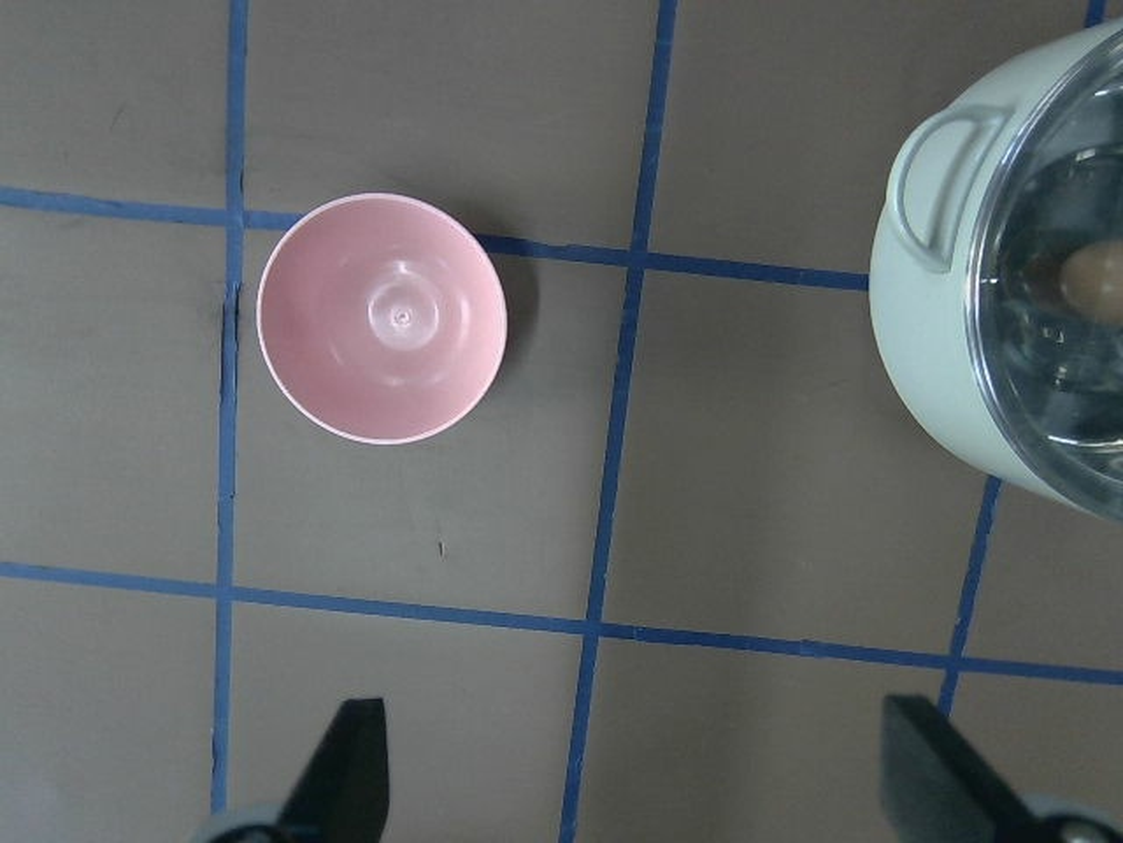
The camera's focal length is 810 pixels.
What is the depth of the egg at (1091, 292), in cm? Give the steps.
Real size ≈ 4.0 cm
Opposite edges: (1091, 243), (1091, 320)
Size in pixels = 320 - 243 = 77 px
Depth = focal length × real size / size in pixels = 810 × 4.0 / 77 = 42.1 cm
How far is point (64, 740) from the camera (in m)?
0.55
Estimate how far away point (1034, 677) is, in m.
0.53
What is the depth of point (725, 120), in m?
0.47
